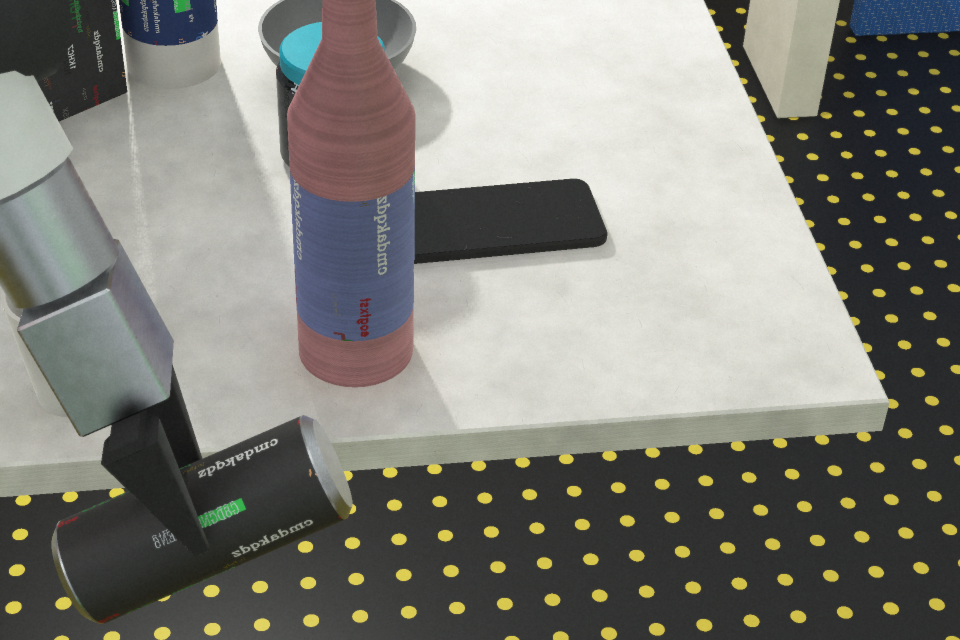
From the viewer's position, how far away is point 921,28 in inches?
117.84

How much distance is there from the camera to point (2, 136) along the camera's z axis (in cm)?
68.6

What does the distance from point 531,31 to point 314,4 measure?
0.608 ft

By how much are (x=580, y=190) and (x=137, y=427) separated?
0.59 m

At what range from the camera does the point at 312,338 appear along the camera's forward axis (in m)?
1.08

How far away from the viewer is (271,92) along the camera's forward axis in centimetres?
134.8

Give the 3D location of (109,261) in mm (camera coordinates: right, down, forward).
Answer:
(-160, -25, 728)

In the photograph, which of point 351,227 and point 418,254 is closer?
point 351,227

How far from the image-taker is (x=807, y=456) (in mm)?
2189

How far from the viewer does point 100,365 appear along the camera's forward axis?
0.72 metres

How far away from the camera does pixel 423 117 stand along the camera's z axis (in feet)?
4.36

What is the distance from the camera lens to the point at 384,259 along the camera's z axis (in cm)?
103.0

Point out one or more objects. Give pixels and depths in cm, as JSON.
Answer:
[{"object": "phone", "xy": [506, 220], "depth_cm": 121.8}]

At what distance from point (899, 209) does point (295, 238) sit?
1743 mm

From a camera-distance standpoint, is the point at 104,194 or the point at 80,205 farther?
the point at 104,194

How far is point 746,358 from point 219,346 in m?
0.35

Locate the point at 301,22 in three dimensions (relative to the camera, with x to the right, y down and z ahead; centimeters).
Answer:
(-14.7, -24.6, 139.1)

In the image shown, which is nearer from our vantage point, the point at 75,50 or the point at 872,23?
the point at 75,50
